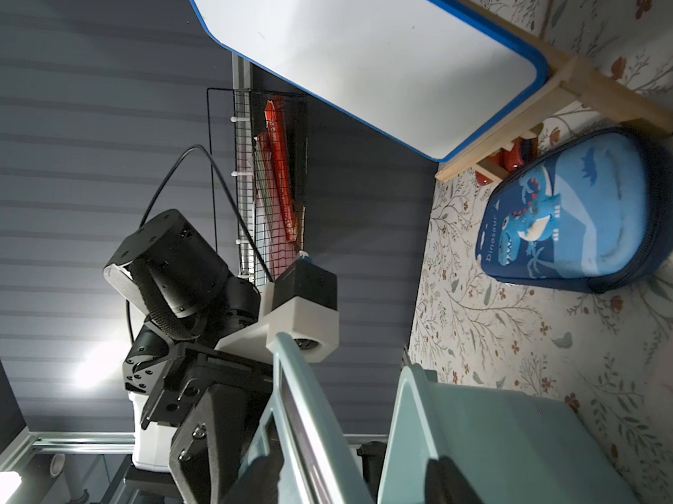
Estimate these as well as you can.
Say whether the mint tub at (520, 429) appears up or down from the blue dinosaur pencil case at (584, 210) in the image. down
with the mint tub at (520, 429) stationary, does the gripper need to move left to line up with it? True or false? false
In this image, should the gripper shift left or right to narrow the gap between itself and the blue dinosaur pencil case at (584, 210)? right
